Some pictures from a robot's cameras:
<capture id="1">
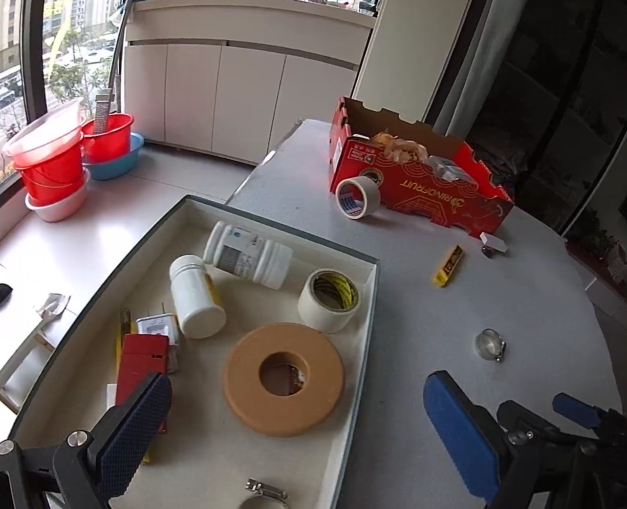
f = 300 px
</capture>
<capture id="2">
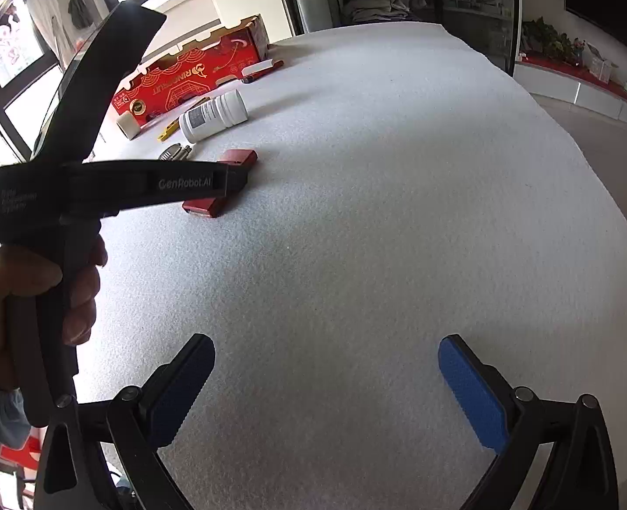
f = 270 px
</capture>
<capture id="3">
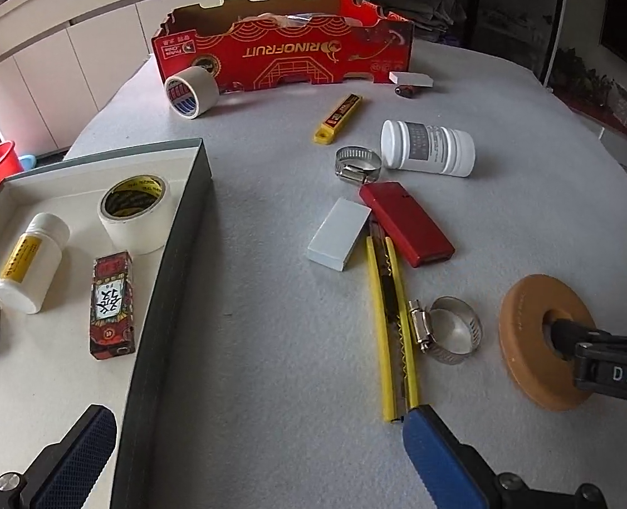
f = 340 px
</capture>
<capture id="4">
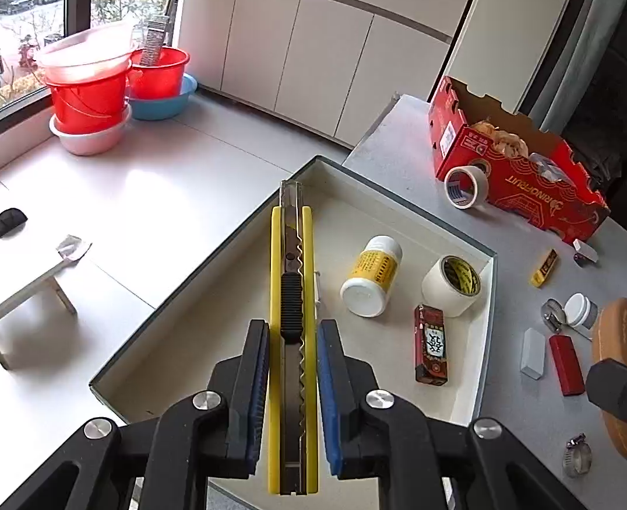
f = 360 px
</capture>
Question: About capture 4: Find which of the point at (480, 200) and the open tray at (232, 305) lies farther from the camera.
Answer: That's the point at (480, 200).

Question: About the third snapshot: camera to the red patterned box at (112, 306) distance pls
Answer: 16.0 cm.

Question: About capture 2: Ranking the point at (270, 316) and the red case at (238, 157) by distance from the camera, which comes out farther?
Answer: That's the red case at (238, 157).

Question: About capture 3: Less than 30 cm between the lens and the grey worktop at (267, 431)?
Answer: yes

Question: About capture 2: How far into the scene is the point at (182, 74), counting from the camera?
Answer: Estimated at 34.1 cm.

